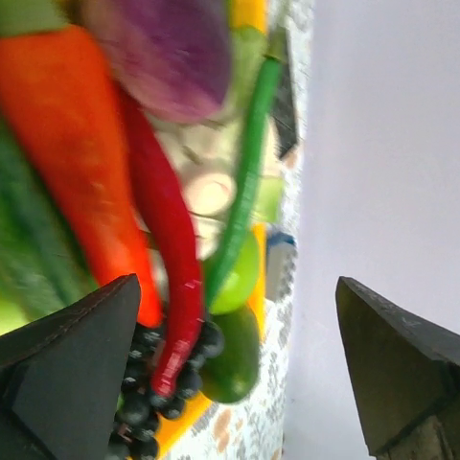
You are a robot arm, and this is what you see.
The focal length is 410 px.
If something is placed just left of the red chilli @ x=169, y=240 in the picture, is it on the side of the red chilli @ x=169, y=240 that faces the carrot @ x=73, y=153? yes
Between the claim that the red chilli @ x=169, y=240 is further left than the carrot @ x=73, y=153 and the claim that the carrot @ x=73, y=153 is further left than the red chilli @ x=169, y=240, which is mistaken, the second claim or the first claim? the first claim
